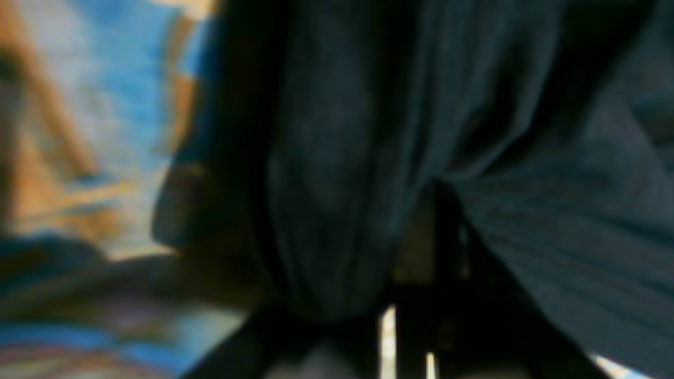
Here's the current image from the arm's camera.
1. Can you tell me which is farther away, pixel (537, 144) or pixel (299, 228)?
Pixel (537, 144).
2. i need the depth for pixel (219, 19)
9.8 centimeters.
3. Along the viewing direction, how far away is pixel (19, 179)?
9.0 centimeters.
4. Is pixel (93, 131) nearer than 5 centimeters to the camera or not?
No.
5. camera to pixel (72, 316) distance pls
9.6 centimeters.
